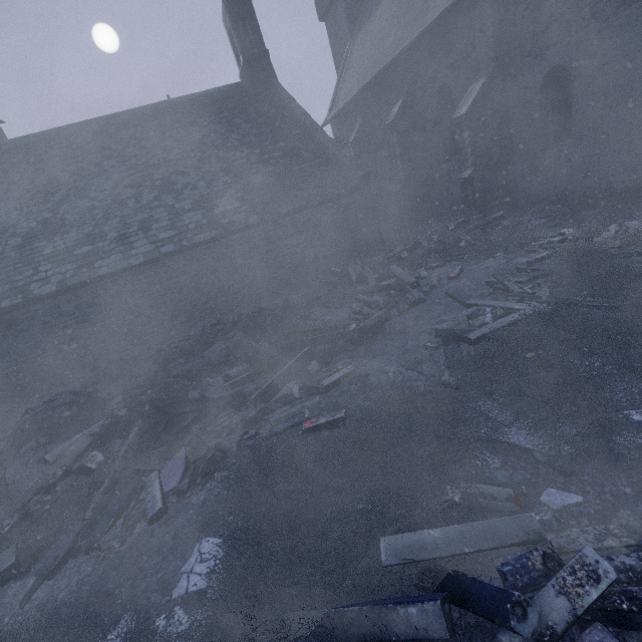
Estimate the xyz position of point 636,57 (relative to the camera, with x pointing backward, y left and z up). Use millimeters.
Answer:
(-7391, -7264, 6063)

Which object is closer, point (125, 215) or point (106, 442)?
point (106, 442)

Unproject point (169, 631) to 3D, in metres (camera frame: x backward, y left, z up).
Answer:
(-2.60, 1.23, -2.52)

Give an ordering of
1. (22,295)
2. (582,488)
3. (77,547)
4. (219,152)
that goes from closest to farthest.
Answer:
(582,488), (77,547), (22,295), (219,152)

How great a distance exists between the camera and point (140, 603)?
3084 mm

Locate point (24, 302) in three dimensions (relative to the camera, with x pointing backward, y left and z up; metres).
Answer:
(-9.72, 8.97, 0.56)

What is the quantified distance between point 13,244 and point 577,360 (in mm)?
15424

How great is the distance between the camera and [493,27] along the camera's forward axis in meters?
9.74

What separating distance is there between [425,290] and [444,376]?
3.86 meters

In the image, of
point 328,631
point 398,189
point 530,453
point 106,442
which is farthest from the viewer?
point 398,189

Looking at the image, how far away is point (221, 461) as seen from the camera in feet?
14.6

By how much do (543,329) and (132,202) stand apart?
13.1 metres

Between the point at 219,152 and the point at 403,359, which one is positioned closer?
the point at 403,359

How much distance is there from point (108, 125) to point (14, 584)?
54.7 feet

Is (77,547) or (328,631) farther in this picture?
(77,547)

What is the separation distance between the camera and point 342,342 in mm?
6586

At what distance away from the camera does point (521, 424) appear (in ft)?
11.5

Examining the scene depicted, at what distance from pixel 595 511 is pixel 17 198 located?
17475 millimetres

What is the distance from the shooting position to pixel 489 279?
7.22 metres

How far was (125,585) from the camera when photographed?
3.28 metres

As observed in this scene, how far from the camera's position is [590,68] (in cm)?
823

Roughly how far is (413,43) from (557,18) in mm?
5311

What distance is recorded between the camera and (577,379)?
359cm
